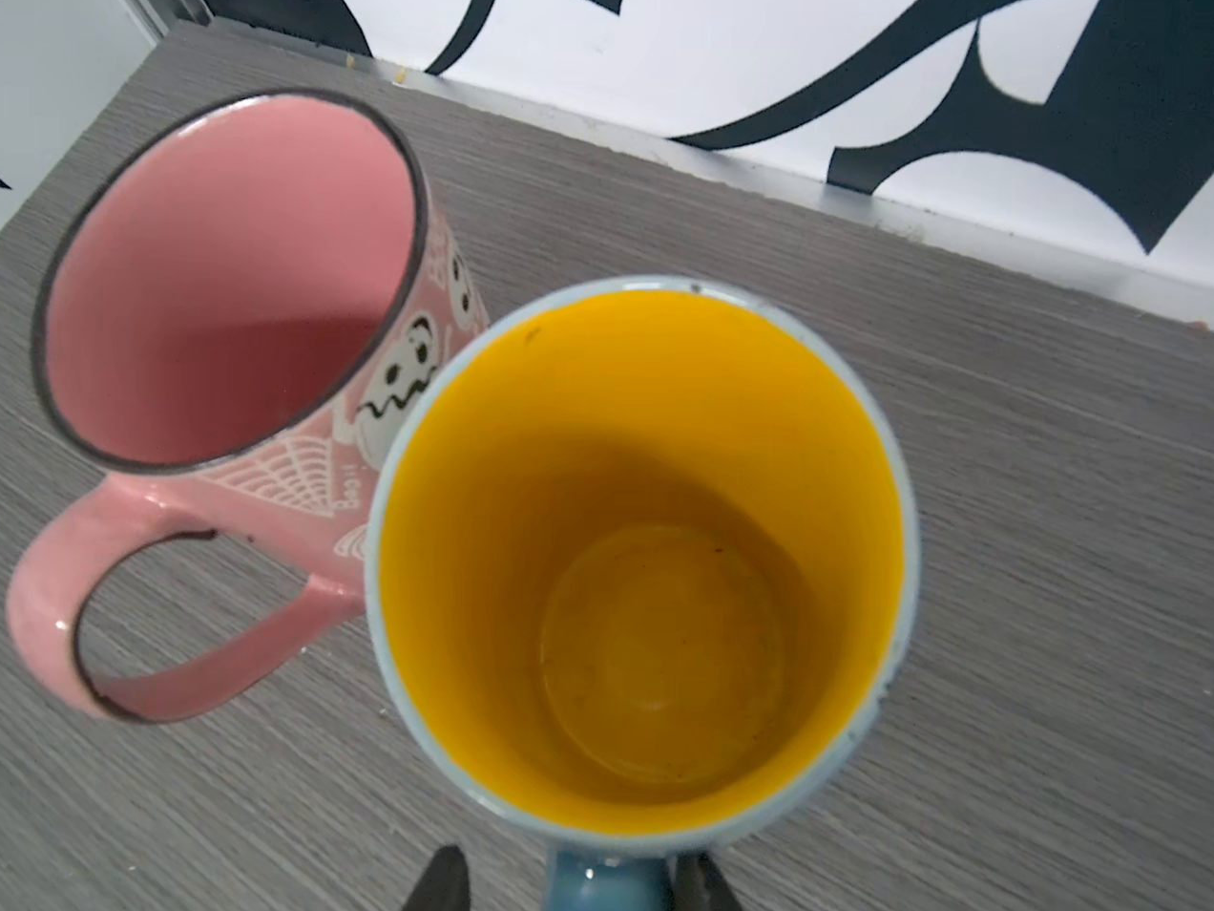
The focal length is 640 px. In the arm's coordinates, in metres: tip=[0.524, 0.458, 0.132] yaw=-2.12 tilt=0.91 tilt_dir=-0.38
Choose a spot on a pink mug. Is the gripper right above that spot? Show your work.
Pink mug: at (224, 281)
Spot straight below the gripper: (566, 880)
Gap right in the image ≈ -0.088 m
Gap up in the image ≈ 0.124 m
Image right, in the arm's axes = (cos(yaw), sin(yaw)) = (cos(-2.12), sin(-2.12)) = (-0.522, -0.853)
Image up, in the arm's axes = (-sin(yaw), cos(yaw)) = (0.853, -0.522)
Move = gap right × image right + gap up × image up = -0.088 × (-0.522, -0.853) + 0.124 × (0.853, -0.522) = (0.152, 0.010) m
Goal = tip + move = (0.524, 0.458) + (0.152, 0.010) = (0.676, 0.468) m
Distance to move = √(0.152² + 0.010²) = 0.152 m
Lined up (within 0.02 m)? 0.152 ≥ 0.02, so no
